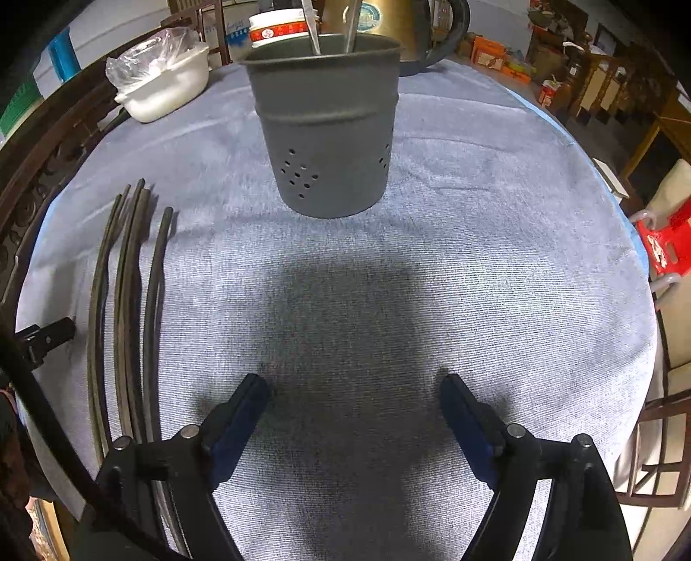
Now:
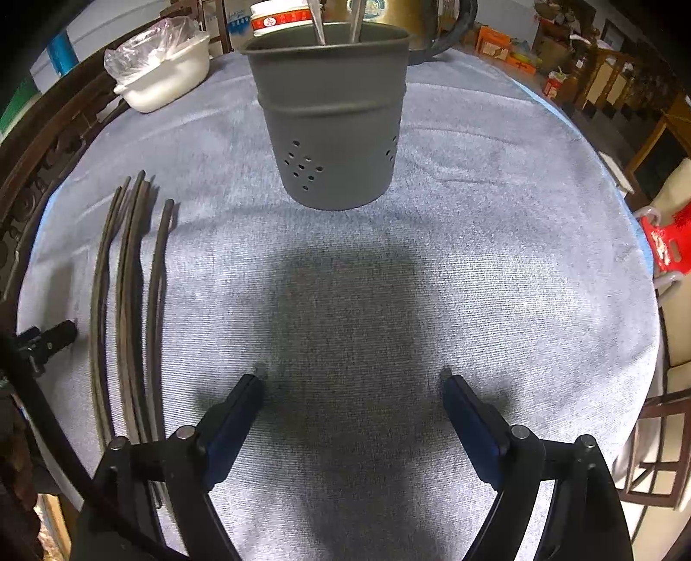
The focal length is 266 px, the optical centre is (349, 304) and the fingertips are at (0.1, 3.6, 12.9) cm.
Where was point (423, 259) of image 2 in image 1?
[417, 264]
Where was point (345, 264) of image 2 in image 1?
[340, 270]
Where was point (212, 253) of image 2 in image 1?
[210, 260]
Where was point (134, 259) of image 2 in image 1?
[133, 265]
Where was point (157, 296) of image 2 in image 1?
[155, 301]
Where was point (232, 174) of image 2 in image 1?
[231, 184]
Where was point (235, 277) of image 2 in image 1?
[232, 283]
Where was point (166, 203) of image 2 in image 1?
[165, 211]
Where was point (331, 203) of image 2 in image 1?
[327, 211]
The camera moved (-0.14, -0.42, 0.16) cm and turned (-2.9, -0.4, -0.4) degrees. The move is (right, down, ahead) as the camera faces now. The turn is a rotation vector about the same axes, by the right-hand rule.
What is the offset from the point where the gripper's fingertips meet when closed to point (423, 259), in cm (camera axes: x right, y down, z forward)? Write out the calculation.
In image 1: (417, 264)
Lens distortion: small
Corrected for the turn = (417, 264) rotated by (2.9, 0.4, 0.4) degrees = (420, 251)
Disparity in y = 251 − 259 = -8 px, too small to triangulate
Estimated depth ≈ 13.7 cm
Right of the camera = (x − centre x) × depth ÷ focal length = (423 − 349) × 13.7 ÷ 266 = 3.8 cm
Down from the camera = (y − centre y) × depth ÷ focal length = (259 − 304) × 13.7 ÷ 266 = -2.3 cm
Offset = (right, down, depth) − fingertips = (3.8, -2.3, 13.7) − (0.1, 3.6, 12.9) = (3.7, -5.9, 0.8) cm
Is that point where the fingertips would close? no
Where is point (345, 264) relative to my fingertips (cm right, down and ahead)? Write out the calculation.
In image 1: (340, 270)
Lens distortion: small
Corrected for the turn = (340, 270) rotated by (2.9, 0.4, 0.4) degrees = (342, 256)
Disparity in y = 256 − 264 = -8 px, too small to triangulate
Estimated depth ≈ 13.7 cm
Right of the camera = (x − centre x) × depth ÷ focal length = (345 − 349) × 13.7 ÷ 266 = -0.2 cm
Down from the camera = (y − centre y) × depth ÷ focal length = (264 − 304) × 13.7 ÷ 266 = -2.1 cm
Offset = (right, down, depth) − fingertips = (-0.2, -2.1, 13.7) − (0.1, 3.6, 12.9) = (-0.3, -5.7, 0.8) cm
Is that point where the fingertips would close? no
